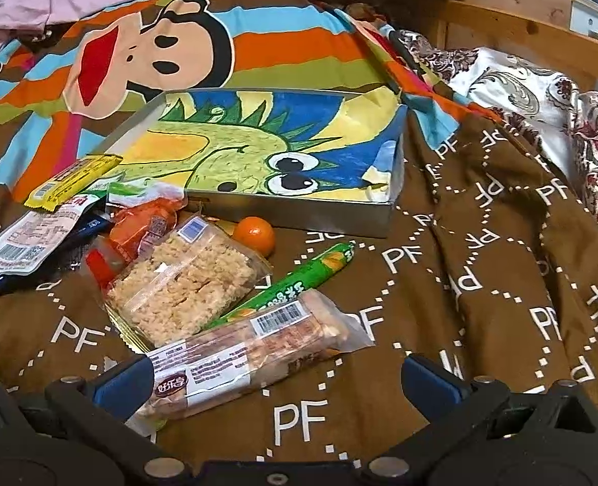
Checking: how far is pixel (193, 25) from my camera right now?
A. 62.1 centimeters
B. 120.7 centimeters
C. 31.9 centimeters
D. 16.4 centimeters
A
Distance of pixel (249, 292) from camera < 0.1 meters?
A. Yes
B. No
B
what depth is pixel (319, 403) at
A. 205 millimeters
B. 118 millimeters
A
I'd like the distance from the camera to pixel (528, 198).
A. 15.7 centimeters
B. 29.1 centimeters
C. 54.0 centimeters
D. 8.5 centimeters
B
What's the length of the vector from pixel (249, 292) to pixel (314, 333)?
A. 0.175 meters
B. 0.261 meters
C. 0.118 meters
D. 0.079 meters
D
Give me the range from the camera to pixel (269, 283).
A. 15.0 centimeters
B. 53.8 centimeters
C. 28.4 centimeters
C
